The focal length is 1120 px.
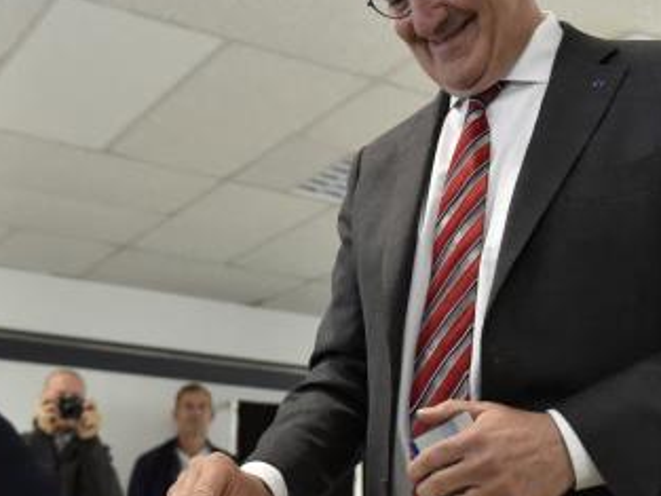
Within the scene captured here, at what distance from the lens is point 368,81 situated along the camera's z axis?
4311 millimetres

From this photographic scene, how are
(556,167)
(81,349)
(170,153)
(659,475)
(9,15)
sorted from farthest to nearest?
(81,349) → (170,153) → (9,15) → (556,167) → (659,475)

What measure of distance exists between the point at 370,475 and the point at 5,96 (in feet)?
12.1

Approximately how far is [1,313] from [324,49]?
138 inches

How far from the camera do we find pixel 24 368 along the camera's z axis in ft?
21.9

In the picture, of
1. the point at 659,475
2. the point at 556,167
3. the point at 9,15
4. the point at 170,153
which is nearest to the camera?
the point at 659,475

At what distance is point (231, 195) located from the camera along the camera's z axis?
5502 millimetres

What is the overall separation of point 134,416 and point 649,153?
20.2 feet

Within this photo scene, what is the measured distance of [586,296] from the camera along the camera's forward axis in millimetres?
1035

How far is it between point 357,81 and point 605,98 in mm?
3220

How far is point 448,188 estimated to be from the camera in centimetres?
122

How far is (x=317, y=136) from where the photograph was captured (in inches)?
189

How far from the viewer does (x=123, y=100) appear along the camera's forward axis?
14.6 ft

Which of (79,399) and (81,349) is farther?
(81,349)

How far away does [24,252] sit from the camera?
6483 mm

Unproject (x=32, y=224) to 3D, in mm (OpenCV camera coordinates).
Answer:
(-1595, -122, 5997)

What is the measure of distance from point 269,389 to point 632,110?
21.7ft

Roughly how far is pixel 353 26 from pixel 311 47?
0.22 meters

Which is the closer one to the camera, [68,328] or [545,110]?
[545,110]

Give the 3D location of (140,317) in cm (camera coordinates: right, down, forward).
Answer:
(-122, 45, 719)

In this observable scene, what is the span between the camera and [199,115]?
15.1 ft

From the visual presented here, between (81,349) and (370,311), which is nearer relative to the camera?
(370,311)

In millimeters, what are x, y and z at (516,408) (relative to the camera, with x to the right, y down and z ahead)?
(166, 144, 996)
